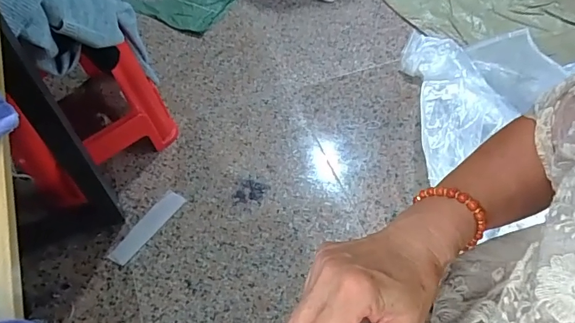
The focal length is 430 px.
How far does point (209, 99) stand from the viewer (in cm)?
141.6

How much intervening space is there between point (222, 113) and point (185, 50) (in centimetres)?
32.2

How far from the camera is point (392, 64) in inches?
60.04

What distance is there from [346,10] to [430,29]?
1.095ft

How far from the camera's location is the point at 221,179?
1.254 meters

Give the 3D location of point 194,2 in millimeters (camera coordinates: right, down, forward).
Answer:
(-363, -624, 1670)

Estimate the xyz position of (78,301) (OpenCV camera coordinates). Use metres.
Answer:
(-0.512, 0.342, 1.042)

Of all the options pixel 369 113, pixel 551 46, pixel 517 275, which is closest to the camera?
pixel 517 275

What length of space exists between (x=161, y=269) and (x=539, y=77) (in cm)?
134.9

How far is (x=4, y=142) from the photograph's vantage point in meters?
0.441

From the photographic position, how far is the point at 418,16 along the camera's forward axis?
1672mm

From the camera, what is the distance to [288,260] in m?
1.115

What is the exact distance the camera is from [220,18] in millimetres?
1634

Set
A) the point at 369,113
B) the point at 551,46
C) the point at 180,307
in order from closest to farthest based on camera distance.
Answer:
the point at 180,307 → the point at 369,113 → the point at 551,46

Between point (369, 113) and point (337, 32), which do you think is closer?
point (369, 113)

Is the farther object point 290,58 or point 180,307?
point 290,58

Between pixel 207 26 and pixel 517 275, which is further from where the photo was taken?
pixel 207 26

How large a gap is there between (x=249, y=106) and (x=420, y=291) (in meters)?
1.174

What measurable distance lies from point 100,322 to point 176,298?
18.2 centimetres

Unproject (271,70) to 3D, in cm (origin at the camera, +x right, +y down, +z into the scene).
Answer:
(-5.7, -32.0, 149.8)

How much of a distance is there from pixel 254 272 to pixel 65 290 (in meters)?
0.469

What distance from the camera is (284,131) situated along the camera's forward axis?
1.349 meters

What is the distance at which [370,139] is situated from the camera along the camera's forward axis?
4.395 ft
